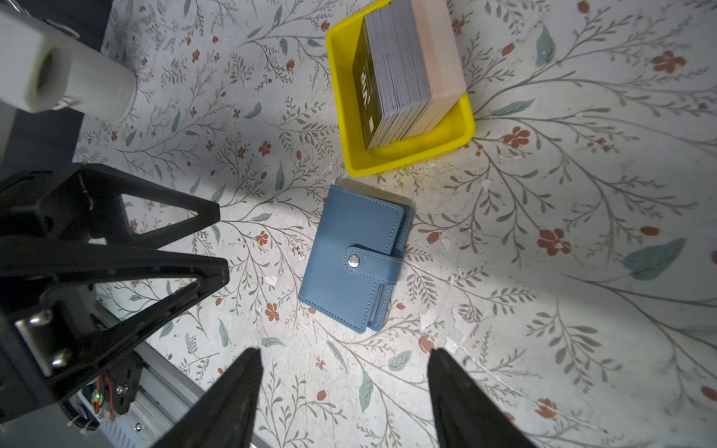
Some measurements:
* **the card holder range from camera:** 22.0 cm.
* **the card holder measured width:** 8.0 cm.
